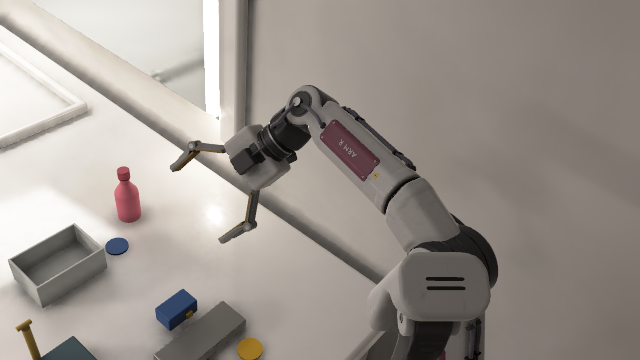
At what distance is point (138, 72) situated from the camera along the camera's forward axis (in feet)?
6.047

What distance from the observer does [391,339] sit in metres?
1.622

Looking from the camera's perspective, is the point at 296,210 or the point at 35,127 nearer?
the point at 296,210

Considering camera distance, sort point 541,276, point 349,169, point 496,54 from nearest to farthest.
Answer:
1. point 349,169
2. point 496,54
3. point 541,276

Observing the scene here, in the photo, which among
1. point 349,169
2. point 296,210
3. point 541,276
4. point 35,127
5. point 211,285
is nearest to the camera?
point 349,169

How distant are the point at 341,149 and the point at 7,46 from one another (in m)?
1.717

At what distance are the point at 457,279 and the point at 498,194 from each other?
703mm

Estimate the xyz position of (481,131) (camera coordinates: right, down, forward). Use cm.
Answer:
(30.9, -9.3, 112.2)

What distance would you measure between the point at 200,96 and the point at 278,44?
0.363 meters

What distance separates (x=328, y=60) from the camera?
1.294m

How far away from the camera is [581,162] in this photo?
40.10 inches

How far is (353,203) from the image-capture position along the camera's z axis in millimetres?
1462

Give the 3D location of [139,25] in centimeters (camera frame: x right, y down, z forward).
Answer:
(-51.5, -44.1, 167.2)

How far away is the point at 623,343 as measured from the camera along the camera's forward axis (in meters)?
1.134

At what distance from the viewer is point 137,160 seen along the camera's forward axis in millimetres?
1735

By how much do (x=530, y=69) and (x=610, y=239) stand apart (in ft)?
1.116

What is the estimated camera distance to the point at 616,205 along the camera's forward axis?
1.013m

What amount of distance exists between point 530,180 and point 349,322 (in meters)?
0.543

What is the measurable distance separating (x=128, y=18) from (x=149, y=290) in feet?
2.637

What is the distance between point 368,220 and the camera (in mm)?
1454

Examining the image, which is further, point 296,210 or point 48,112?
point 48,112

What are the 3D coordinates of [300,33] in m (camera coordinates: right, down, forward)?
(-0.044, -0.328, 1.312)

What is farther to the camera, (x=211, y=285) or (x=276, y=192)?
(x=276, y=192)
